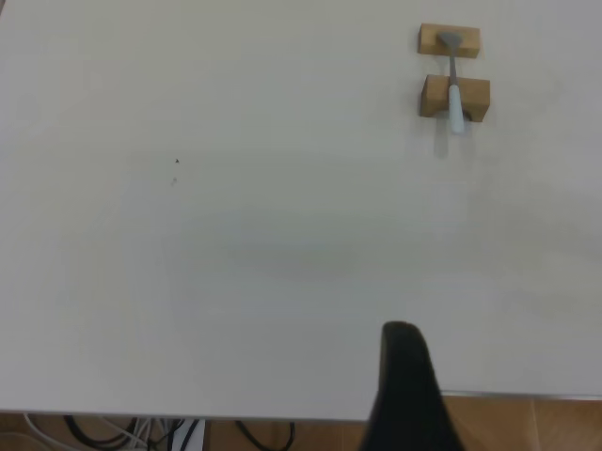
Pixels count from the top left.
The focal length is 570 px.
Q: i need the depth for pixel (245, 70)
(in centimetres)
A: 60.3 cm
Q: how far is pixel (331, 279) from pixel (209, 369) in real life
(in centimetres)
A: 12.8 cm
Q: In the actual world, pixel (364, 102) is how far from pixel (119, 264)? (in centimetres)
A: 28.5 cm
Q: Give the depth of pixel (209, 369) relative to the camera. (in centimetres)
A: 47.3 cm
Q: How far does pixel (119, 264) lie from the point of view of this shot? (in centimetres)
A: 51.1 cm
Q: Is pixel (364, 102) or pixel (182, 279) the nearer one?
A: Pixel (182, 279)
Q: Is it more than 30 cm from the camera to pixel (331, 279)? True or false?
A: True
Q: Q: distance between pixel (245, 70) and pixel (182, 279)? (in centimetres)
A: 23.6 cm
